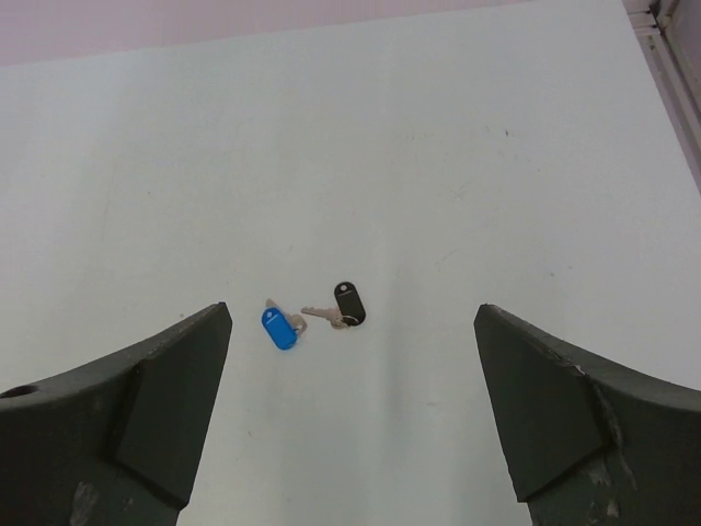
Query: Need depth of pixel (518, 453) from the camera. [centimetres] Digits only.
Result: 11.2
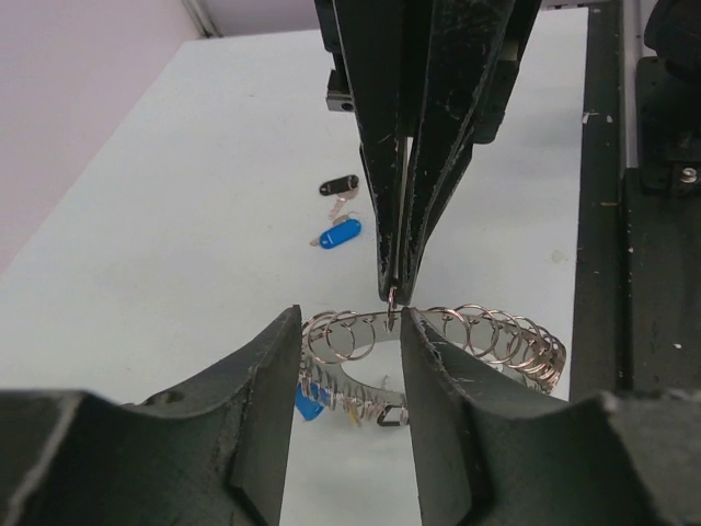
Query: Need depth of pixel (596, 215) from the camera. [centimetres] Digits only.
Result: 41.0
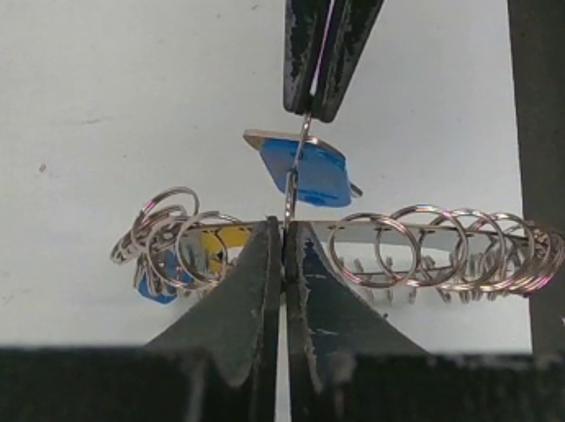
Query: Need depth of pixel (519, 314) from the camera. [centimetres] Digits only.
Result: 29.1
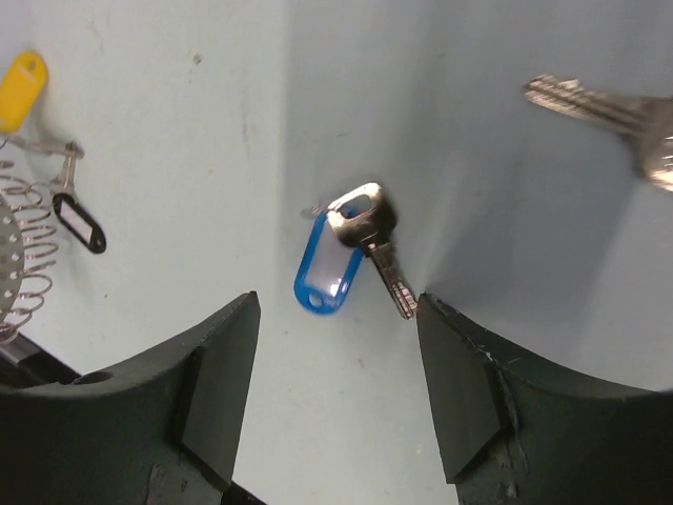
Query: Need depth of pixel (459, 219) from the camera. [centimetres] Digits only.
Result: 13.5
